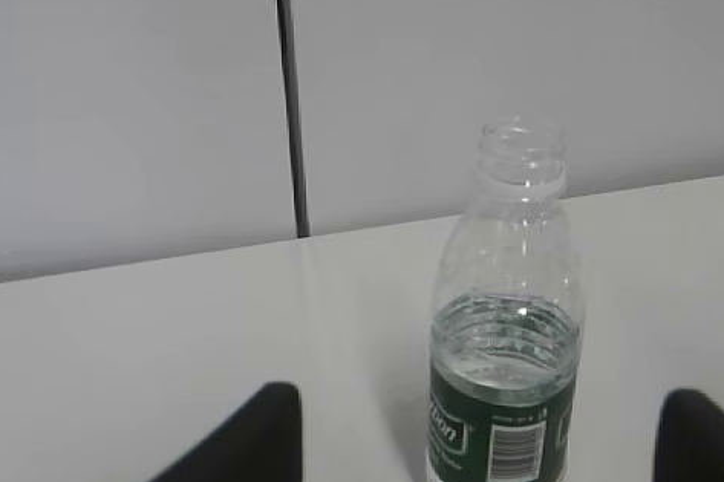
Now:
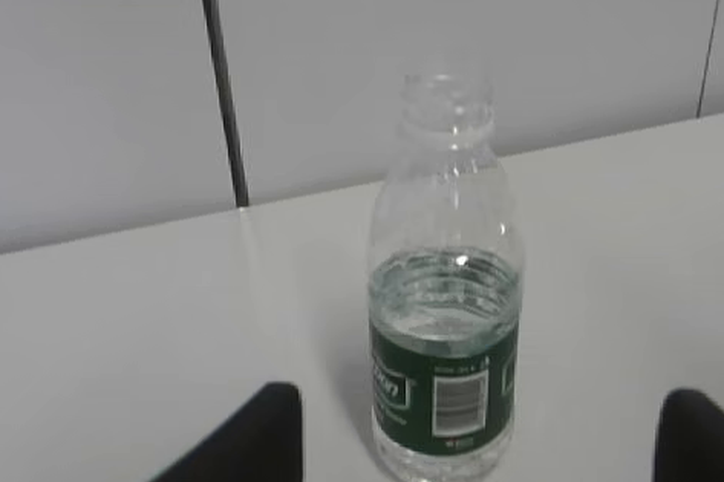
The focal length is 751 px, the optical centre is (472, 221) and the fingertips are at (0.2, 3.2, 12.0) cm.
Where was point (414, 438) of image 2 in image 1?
out of view
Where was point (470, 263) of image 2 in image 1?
[532, 313]
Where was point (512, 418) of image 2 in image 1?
[563, 472]
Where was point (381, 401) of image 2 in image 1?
[438, 444]
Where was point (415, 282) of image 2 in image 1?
[475, 326]
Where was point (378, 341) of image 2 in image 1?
[438, 384]
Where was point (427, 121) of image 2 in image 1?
[501, 173]
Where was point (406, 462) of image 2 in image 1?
out of view
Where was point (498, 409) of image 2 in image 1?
[551, 462]
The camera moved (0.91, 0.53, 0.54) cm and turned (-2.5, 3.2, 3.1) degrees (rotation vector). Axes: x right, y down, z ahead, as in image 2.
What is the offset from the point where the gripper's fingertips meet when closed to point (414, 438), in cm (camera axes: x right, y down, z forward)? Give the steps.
In image 1: out of view, so can't triangulate
Depth by eye ≈ 28.9 cm
Right of the camera = (x - centre x) · depth / focal length = (414 - 472) · 28.9 / 751 = -2.2 cm
Down from the camera = (y - centre y) · depth / focal length = (438 - 221) · 28.9 / 751 = 8.4 cm
From the fingertips = (right, down, depth) - fingertips = (-2.2, 8.4, 28.9) - (0.2, 3.2, 12.0) = (-2.4, 5.2, 16.9) cm
Between the fingers? no
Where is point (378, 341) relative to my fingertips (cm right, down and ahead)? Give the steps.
In image 1: (438, 384)
Lens distortion: small
With the camera's turn undone = (438, 384) rotated by (2.5, -3.2, -3.1) degrees = (404, 353)
Shift in x = 404 - 378 = 26 px
Pixels from centre = 404 - 472 = -68 px
Depth = (focal length · move right - pixels from centre · move ahead) / shift = (751 · 0.91 - (-68) · 0.54) / 26 = (683.41 - (-36.72)) / 26 = 720.13 / 26 = 27.7 cm
Right of the camera = (x - centre x) · depth / focal length = (378 - 472) · 27.7 / 751 = -3.5 cm
Down from the camera = (y - centre y) · depth / focal length = (341 - 221) · 27.7 / 751 = 4.4 cm
From the fingertips = (right, down, depth) - fingertips = (-3.5, 4.4, 27.7) - (0.2, 3.2, 12.0) = (-3.7, 1.2, 15.7) cm
Between the fingers? no
